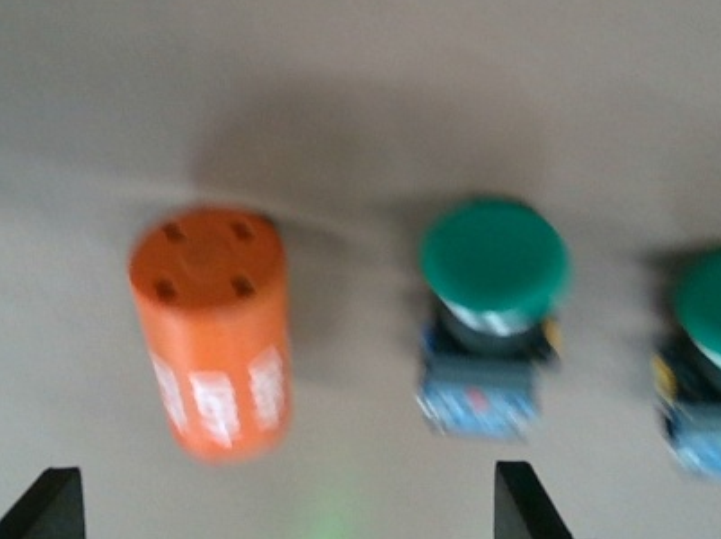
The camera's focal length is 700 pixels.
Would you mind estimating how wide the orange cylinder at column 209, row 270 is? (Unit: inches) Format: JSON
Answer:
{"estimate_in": 1.6}
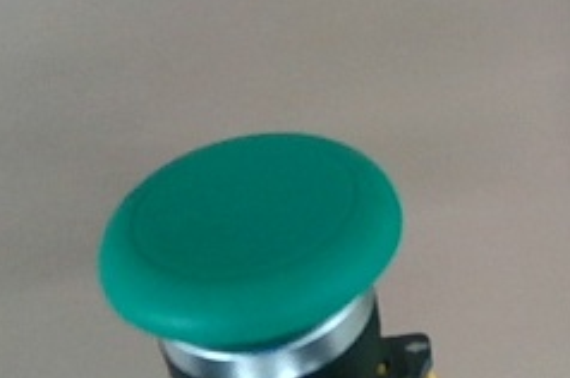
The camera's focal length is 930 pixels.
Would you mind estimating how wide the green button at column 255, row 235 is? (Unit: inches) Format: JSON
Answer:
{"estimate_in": 1.5}
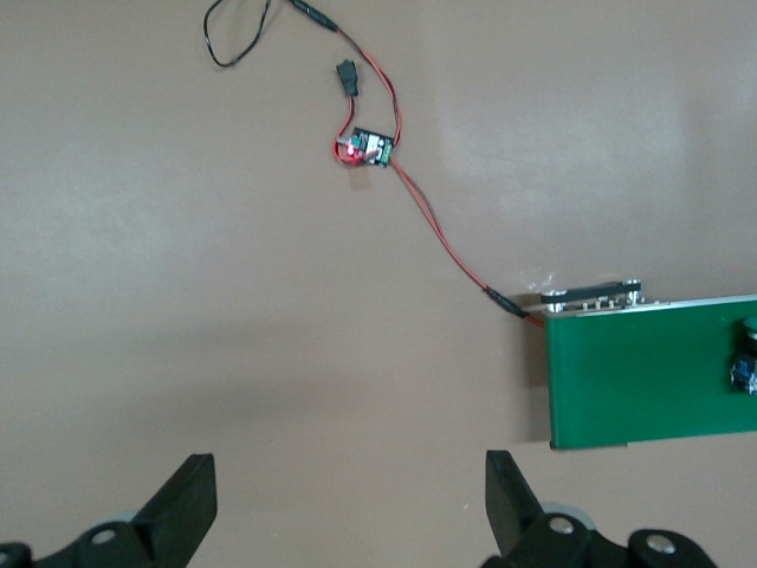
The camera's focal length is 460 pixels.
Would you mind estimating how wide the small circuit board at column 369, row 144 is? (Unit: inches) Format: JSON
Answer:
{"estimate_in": 1.4}
